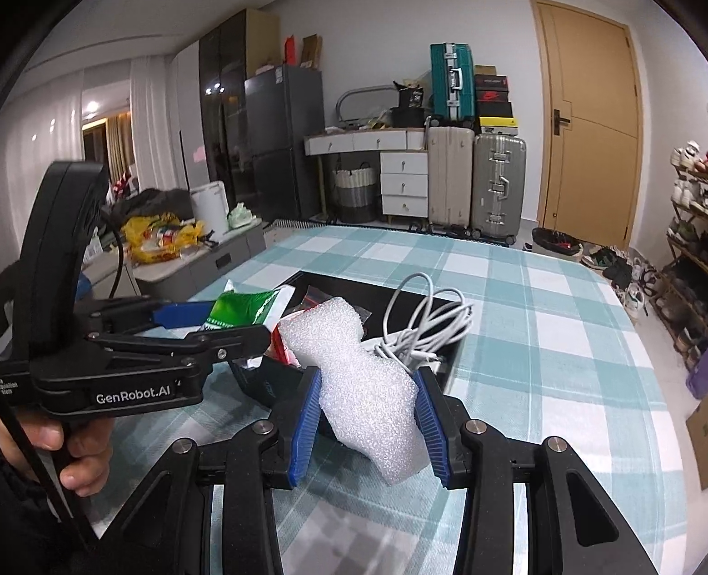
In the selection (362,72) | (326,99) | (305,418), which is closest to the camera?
(305,418)

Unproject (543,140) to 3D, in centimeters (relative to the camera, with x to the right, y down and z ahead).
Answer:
(143.6, -118.5, 157.2)

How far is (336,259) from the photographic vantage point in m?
0.50

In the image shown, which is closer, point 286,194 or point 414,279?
point 414,279

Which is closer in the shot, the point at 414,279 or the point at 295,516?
the point at 295,516

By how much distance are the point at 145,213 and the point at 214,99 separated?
1.69m

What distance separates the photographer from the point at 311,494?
0.15 m

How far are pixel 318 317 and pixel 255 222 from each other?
1.14 m

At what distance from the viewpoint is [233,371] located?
22.6cm

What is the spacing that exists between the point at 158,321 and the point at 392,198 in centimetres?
197.6

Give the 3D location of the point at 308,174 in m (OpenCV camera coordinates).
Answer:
(-0.404, -0.991, 2.278)

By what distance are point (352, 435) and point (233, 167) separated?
3.09 metres

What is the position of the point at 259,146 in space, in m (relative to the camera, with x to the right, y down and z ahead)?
(-0.863, -1.282, 2.193)

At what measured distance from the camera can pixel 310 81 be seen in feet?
6.50

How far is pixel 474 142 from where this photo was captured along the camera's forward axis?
5.005ft

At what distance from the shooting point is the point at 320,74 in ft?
6.68

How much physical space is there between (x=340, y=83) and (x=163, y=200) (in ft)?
5.80

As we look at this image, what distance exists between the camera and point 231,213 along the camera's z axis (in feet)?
3.67

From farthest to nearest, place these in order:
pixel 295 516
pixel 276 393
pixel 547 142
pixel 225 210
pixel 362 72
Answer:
pixel 362 72 > pixel 547 142 > pixel 225 210 > pixel 276 393 > pixel 295 516

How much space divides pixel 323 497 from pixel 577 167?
2.50m

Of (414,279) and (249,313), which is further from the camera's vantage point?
(414,279)

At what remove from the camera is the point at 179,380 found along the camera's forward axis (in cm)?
9.4

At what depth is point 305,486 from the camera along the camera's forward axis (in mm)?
161
